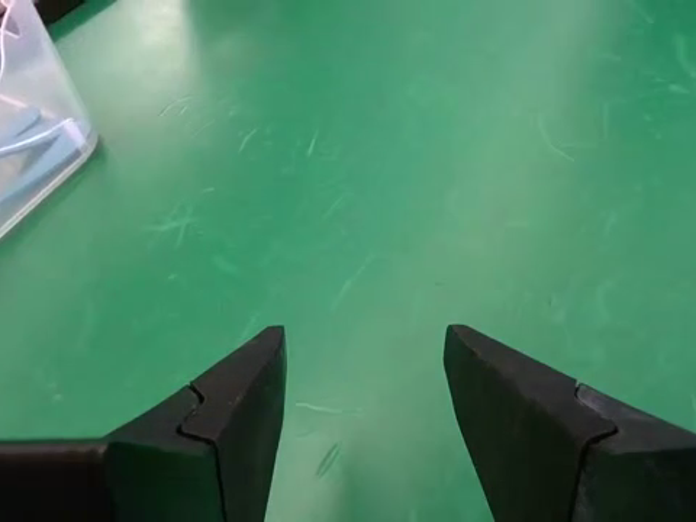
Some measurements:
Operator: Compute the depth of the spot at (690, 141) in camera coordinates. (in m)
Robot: Approx. 0.222 m.
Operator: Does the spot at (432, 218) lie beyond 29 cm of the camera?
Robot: No.
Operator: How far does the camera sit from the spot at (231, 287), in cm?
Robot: Approx. 20.0 cm.
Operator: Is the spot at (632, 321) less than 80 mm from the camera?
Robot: No.
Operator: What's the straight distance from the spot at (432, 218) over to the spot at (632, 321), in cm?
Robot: Approx. 8.6 cm.
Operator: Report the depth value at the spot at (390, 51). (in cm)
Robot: Approx. 28.5 cm.
